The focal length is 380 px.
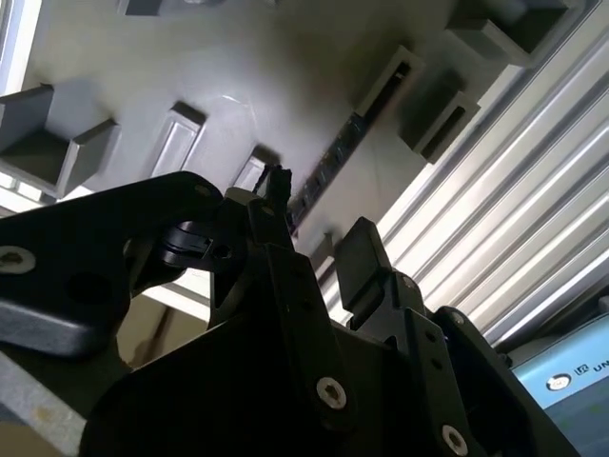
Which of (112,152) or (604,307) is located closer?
(112,152)

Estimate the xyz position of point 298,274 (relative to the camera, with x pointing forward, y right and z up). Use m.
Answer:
(0.089, -0.001, -0.011)

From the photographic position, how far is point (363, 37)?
18.4 centimetres

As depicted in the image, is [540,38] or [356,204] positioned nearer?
[540,38]

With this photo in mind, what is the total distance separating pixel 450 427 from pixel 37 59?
23.3 cm

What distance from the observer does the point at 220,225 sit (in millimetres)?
103

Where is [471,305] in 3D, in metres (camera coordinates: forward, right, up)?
(0.282, 0.127, -0.058)

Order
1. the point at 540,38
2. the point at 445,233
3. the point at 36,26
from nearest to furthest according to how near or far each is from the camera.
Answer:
the point at 540,38, the point at 36,26, the point at 445,233

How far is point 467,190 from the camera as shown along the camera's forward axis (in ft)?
0.770

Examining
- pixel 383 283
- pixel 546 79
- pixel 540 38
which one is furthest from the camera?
pixel 546 79

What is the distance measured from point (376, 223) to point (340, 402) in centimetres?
18.2

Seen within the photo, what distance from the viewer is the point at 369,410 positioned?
7.1cm

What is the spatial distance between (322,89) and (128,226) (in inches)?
5.62

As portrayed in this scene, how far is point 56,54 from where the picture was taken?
0.185 m

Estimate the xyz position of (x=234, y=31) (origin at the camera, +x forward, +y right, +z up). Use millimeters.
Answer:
(181, -33, 95)

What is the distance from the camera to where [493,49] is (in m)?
0.167

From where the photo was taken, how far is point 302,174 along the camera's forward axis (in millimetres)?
219

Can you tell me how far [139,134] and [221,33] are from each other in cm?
7.0

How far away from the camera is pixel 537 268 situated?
0.266m

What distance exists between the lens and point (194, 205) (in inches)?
3.87

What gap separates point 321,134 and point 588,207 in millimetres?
183

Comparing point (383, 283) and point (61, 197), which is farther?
point (61, 197)

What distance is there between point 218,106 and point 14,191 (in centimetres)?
14.2
